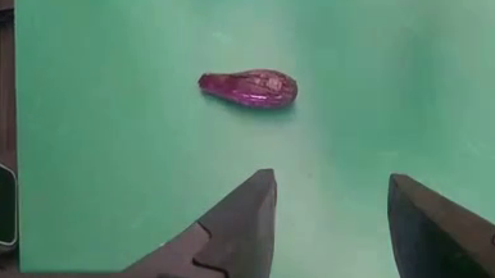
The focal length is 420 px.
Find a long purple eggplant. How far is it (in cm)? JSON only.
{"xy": [262, 89], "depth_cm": 24.9}
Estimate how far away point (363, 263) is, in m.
0.219
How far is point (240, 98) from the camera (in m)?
0.251
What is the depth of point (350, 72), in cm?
27.5
